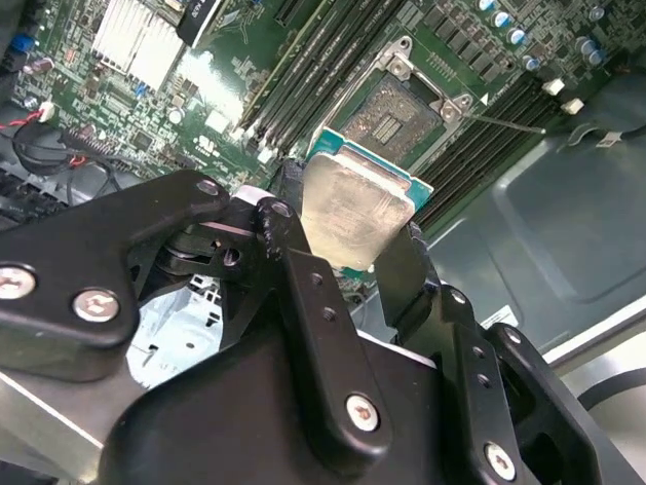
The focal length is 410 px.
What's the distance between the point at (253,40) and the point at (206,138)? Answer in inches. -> 2.9 in
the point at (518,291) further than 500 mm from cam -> No
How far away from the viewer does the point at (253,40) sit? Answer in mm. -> 249 mm
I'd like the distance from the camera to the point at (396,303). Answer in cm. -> 13.6 cm
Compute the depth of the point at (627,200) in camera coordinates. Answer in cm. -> 21.2 cm
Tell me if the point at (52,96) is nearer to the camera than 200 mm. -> No
